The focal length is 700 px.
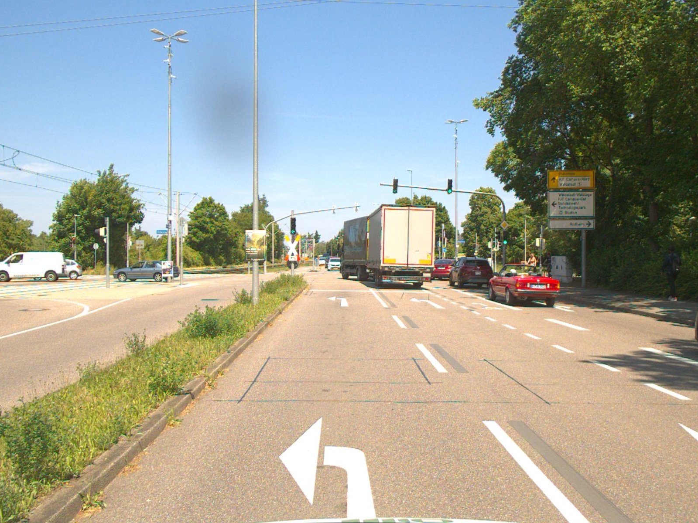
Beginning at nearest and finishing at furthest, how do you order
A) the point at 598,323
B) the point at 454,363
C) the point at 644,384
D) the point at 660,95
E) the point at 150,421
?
1. the point at 150,421
2. the point at 644,384
3. the point at 454,363
4. the point at 598,323
5. the point at 660,95

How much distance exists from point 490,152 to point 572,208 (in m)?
6.48

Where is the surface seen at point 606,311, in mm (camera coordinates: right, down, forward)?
(7842, 1456, 21359)

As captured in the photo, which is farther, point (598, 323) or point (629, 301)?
point (629, 301)

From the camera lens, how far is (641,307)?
2133 centimetres

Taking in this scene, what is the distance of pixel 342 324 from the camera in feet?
52.7

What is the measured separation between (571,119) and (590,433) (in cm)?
3530

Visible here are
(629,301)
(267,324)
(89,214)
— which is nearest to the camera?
(267,324)

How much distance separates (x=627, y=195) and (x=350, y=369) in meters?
29.5

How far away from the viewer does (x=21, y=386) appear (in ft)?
28.0

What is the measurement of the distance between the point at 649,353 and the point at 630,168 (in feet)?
68.5

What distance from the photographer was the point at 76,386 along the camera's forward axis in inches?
298

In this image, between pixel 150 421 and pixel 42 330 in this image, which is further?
pixel 42 330

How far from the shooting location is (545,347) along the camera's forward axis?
12.4 meters

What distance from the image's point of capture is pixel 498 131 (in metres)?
31.9

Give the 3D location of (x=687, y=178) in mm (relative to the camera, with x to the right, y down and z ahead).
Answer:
(12615, -2947, 26058)

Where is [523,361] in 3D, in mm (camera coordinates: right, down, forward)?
(2625, 1443, 10589)

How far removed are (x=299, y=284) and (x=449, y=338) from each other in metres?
17.3

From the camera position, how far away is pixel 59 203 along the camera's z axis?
72.9 meters

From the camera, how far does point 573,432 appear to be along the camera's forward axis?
631 cm

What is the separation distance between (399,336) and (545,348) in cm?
294

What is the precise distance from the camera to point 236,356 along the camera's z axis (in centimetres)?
1050

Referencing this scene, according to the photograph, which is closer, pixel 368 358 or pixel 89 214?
pixel 368 358
